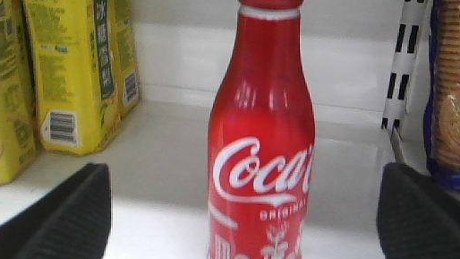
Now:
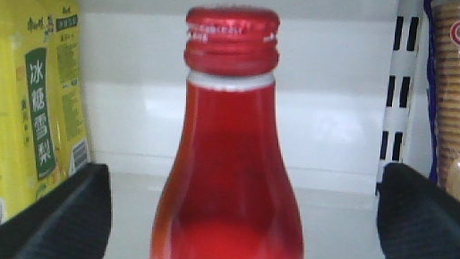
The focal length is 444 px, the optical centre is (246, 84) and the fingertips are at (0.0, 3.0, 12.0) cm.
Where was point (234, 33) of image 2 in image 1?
out of view
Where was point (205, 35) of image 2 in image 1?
out of view
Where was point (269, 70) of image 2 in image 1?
[297, 6]
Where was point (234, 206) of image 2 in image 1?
[268, 98]
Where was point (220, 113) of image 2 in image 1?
[261, 35]
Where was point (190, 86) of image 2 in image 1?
[240, 16]
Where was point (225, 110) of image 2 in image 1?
[265, 33]
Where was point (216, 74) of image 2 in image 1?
[260, 8]
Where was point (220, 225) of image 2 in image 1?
[259, 109]
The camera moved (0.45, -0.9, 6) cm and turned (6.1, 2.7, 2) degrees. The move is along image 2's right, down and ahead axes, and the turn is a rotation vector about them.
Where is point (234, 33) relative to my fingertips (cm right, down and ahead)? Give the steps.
Same point in image 1: out of view, so can't triangulate
Estimated depth: about 11.7 cm
Right of the camera = (x - centre x) * depth / focal length = (234 - 246) * 11.7 / 444 = -0.3 cm
Down from the camera = (y - centre y) * depth / focal length = (33 - 84) * 11.7 / 444 = -1.3 cm
From the fingertips = (right, down, depth) - fingertips = (-0.3, -1.3, 11.7) - (0.0, 3.0, 12.0) = (-0.3, -4.3, -0.3) cm
Between the fingers? no
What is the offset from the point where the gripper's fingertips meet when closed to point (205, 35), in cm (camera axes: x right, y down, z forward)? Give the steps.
Same point in image 1: out of view, so can't triangulate
Estimated depth: about 11.9 cm
Right of the camera = (x - centre x) * depth / focal length = (205 - 246) * 11.9 / 444 = -1.1 cm
Down from the camera = (y - centre y) * depth / focal length = (35 - 84) * 11.9 / 444 = -1.3 cm
From the fingertips = (right, down, depth) - fingertips = (-1.1, -1.3, 11.9) - (0.0, 3.0, 12.0) = (-1.1, -4.3, -0.1) cm
Between the fingers? no
